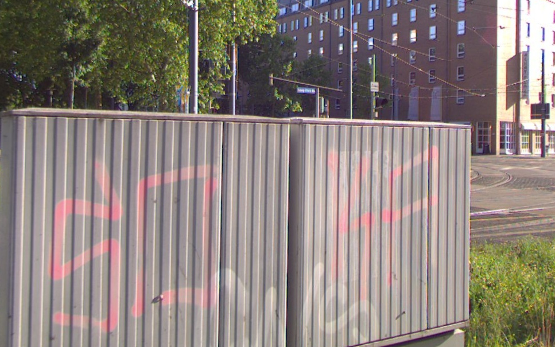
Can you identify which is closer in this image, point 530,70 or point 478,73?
point 478,73

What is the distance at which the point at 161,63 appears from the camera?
110ft

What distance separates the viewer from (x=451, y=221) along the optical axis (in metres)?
10.9

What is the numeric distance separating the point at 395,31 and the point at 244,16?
4831 cm

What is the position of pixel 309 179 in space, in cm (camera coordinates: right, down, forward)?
(14, 3, 258)

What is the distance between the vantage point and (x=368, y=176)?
276 centimetres

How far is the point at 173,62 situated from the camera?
32504 mm

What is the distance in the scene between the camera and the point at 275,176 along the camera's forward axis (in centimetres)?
249

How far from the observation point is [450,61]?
70.9m

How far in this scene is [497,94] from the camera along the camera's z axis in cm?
6676

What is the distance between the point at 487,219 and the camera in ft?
36.7

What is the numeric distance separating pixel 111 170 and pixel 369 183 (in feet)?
4.14

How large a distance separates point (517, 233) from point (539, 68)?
6336cm

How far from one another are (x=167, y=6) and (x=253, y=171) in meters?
30.2

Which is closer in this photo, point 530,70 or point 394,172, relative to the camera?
point 394,172

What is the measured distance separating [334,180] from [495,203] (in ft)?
40.8

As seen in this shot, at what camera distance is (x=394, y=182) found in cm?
285

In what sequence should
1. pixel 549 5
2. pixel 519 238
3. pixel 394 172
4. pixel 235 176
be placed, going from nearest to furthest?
pixel 235 176
pixel 394 172
pixel 519 238
pixel 549 5

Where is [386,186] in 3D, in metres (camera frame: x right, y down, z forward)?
(0.54, 0.06, 2.84)

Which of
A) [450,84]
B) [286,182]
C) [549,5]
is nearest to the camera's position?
[286,182]

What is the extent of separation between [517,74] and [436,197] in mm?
73594

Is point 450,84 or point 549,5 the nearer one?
point 450,84

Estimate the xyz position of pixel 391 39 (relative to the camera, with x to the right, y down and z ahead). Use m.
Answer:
(16.20, -18.29, 78.87)
